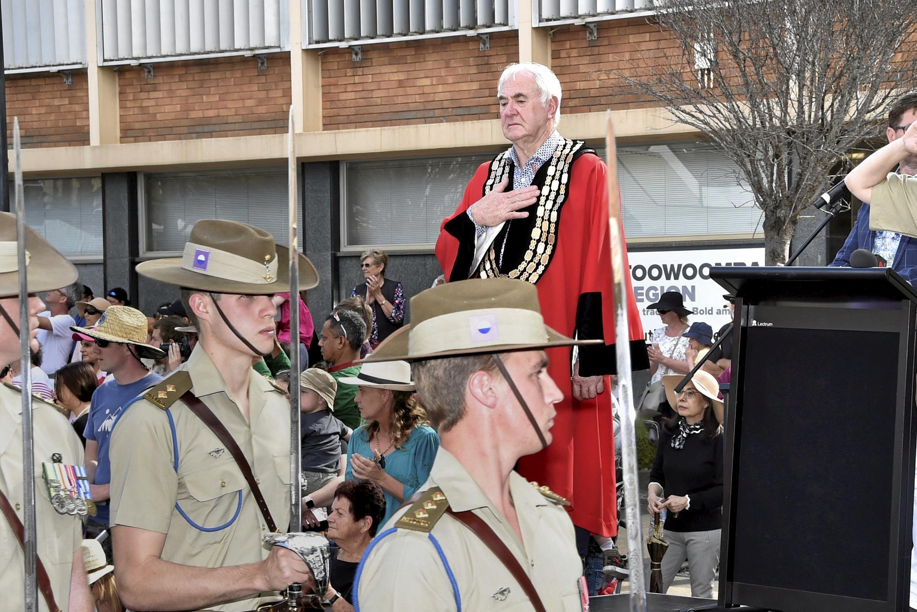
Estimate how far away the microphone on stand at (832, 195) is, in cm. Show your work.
Endpoints: (816, 208), (845, 180)
True size ≈ 13.6 cm
Size in the image = √((845 − 816)² + (208 − 180)²) = 40 px
Focal length ≈ 1270 px
Depth = focal length × true size ÷ size in the image = 1270 × 13.6 ÷ 40 = 431.8 cm
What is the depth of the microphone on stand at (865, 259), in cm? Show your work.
Endpoints: (848, 262), (886, 262)
True size ≈ 12.6 cm
Size in the image = 886 − 848 = 38 px
Depth = focal length × true size ÷ size in the image = 1270 × 12.6 ÷ 38 = 421.1 cm
